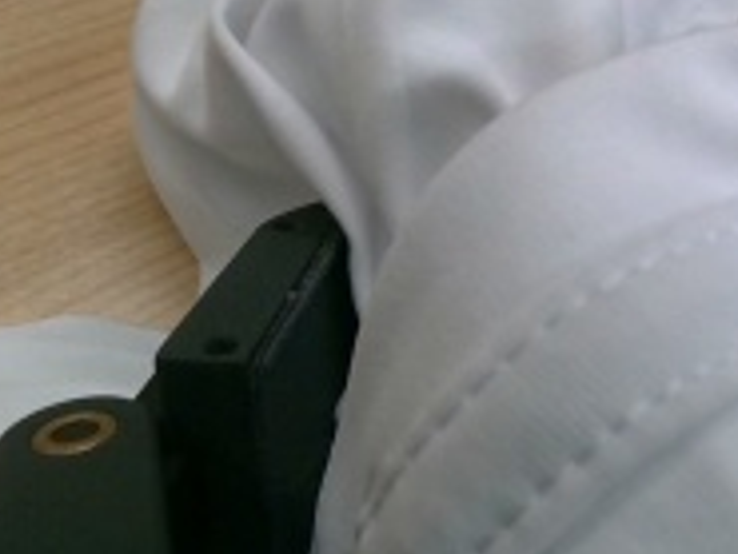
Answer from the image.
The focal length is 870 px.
Depth estimate for pixel (293, 548), please.
a: 5.1 centimeters b: 7.9 centimeters c: 12.3 centimeters
b
How far is the cloth at (620, 277) from me, looking through this camera?
a: 12.7 centimeters b: 25.2 centimeters c: 6.4 centimeters d: 50.0 centimeters
c
Report the depth value at pixel (185, 516).
a: 4.7 centimeters b: 7.5 centimeters
b
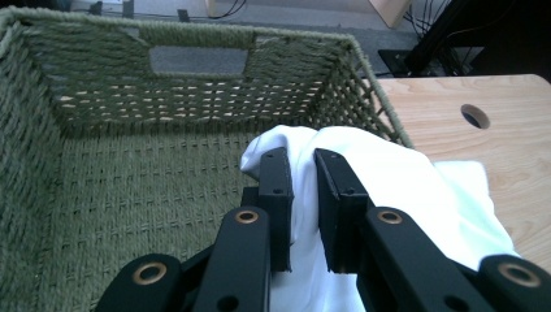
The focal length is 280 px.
Depth estimate for pixel (451, 18), please.
a: 134.6 centimeters b: 43.3 centimeters c: 76.3 centimeters d: 24.6 centimeters
a
How far is pixel (385, 161) from me, looking through this camera?
a: 8.0 centimeters b: 12.9 centimeters
b
Report the depth value at the white cloth at (391, 176).
a: 4.7 centimeters b: 7.7 centimeters c: 12.6 centimeters d: 20.7 centimeters
c
